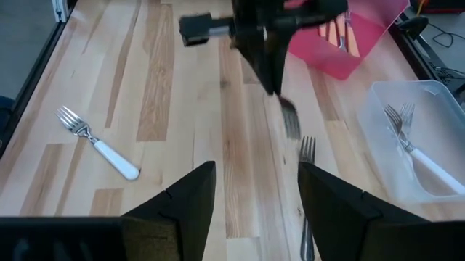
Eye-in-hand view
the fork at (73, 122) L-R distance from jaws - Left 26.8 cm
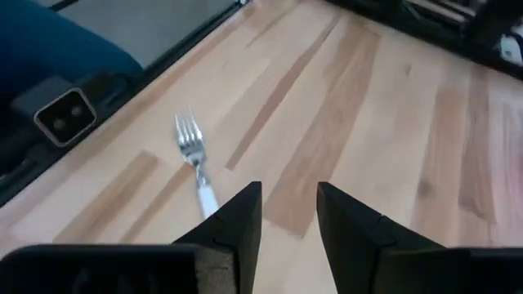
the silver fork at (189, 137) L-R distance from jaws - Left 8.8 cm
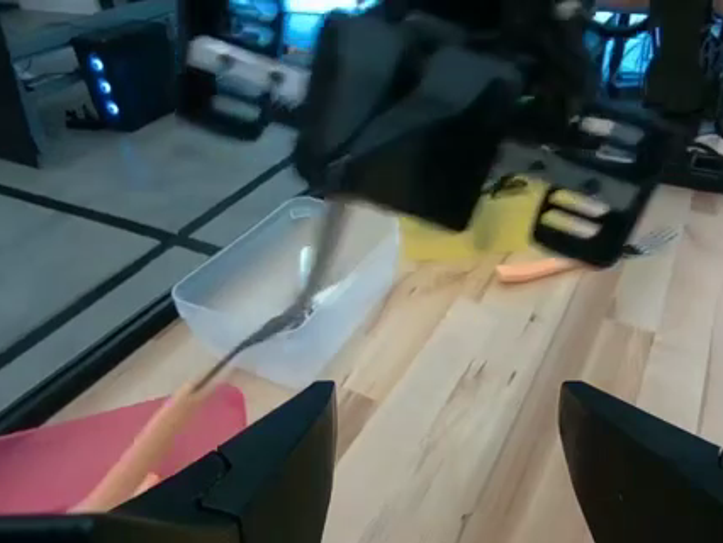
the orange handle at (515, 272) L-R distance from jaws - Right 10.3 cm
